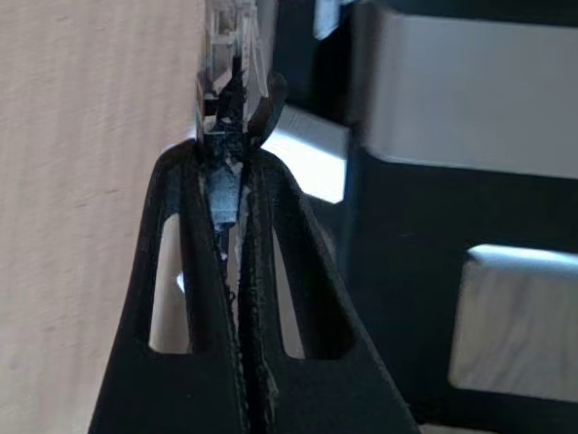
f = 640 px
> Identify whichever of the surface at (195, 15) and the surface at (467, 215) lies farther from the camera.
the surface at (467, 215)
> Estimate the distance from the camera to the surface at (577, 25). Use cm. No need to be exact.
about 24 cm
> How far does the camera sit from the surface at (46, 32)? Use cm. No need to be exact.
about 21 cm
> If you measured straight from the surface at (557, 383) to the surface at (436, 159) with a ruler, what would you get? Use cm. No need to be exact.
about 10 cm
